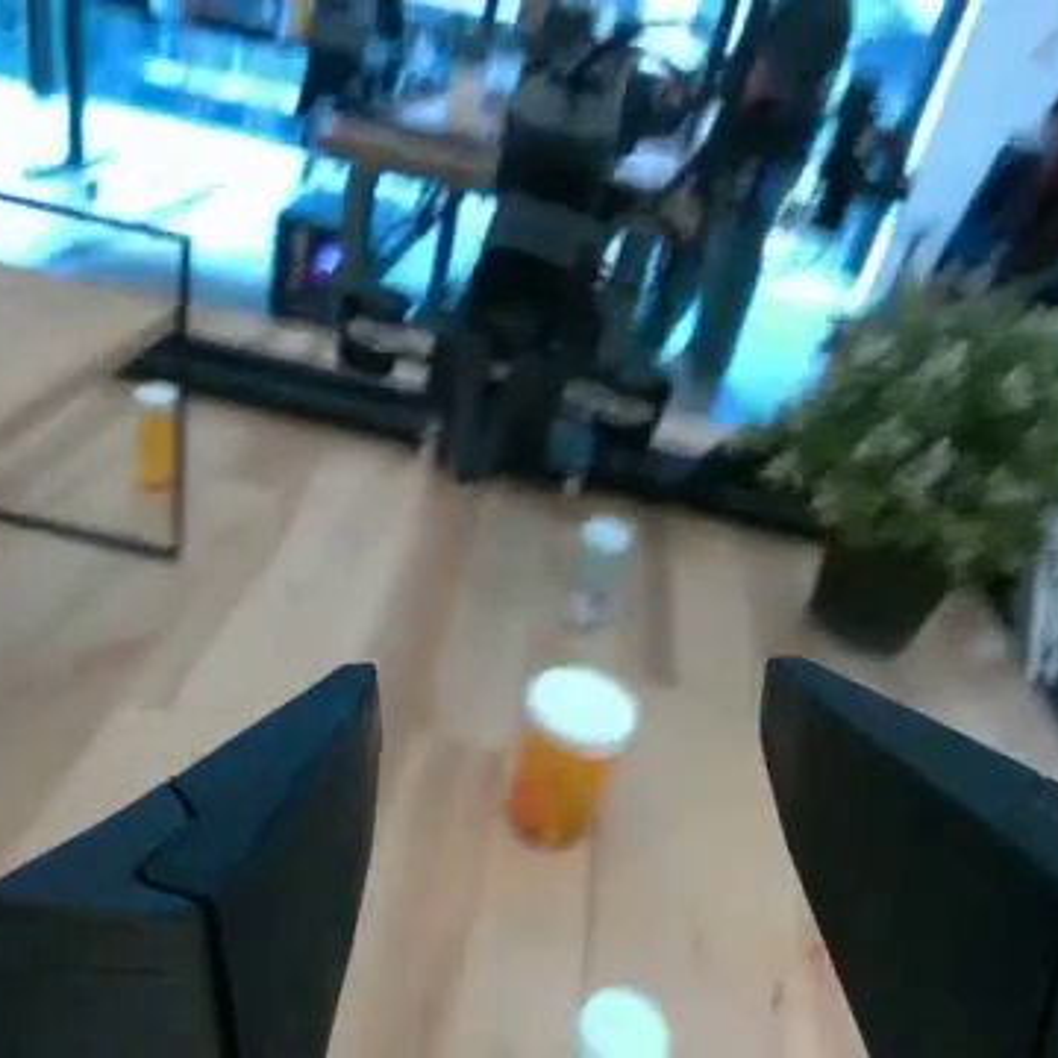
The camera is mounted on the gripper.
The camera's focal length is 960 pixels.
<question>Which side of the photo, top or bottom, should a crop start from so that the orange medicine bottle at 580,706 disappears before the potted plant?</question>
<answer>Bottom</answer>
<question>From the camera's view, is the claim 'the potted plant is not left of the orange medicine bottle at 580,706' mistaken?</question>
<answer>No</answer>
<question>A tool is carried from the orange medicine bottle at 580,706 straight over to the potted plant. Does it head right or left in the picture?</question>
<answer>Right</answer>
